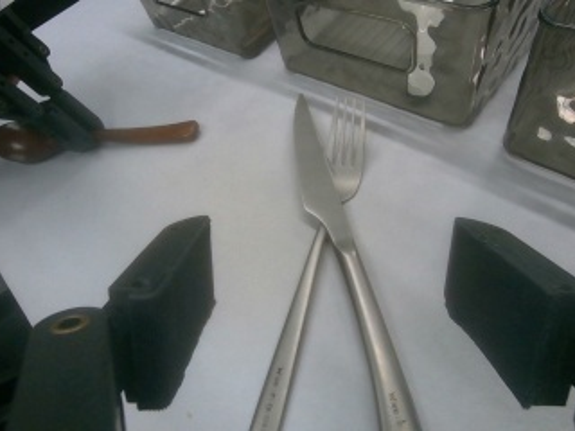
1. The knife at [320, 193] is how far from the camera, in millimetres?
Roughly 222 millimetres
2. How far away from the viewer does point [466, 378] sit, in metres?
Roughly 0.160 metres
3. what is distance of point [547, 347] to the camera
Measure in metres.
Roughly 0.068 metres
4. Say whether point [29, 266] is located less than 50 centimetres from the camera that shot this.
Yes
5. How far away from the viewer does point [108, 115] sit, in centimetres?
Roughly 32.7 centimetres
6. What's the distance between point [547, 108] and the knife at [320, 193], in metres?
Roughly 0.116 metres
